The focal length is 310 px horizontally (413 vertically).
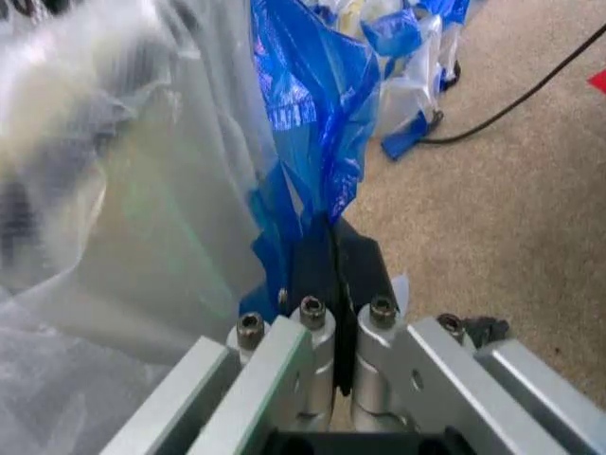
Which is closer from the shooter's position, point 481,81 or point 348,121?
point 348,121

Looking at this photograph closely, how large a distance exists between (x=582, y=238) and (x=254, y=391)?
0.43 m

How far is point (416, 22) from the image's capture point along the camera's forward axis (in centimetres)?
59.0

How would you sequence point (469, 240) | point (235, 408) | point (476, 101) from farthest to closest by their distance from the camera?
1. point (476, 101)
2. point (469, 240)
3. point (235, 408)

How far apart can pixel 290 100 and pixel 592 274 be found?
1.235 feet

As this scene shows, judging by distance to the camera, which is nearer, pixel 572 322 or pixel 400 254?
pixel 572 322

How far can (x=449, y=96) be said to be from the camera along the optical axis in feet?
2.02

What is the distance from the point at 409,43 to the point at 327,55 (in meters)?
0.56

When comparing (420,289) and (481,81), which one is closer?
(420,289)

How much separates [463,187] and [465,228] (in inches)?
2.60

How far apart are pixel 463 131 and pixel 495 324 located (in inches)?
11.67

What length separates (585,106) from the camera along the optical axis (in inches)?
17.06

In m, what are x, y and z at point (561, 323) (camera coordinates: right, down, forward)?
(0.263, 0.073, 0.314)

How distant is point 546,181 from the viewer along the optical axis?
1.332 feet

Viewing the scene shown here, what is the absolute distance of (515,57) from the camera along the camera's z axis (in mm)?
570

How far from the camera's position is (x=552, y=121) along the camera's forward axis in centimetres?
45.0

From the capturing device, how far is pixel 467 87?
60.1 cm

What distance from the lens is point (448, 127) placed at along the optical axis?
0.57 meters

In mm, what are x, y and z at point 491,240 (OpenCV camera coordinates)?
(249, 12, 406)

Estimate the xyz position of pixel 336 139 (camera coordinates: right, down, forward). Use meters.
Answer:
(0.013, -0.026, 0.120)

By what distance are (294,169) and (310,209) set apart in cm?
1.4

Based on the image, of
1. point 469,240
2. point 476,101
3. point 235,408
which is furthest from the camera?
point 476,101

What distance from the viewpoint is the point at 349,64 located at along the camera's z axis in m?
0.12
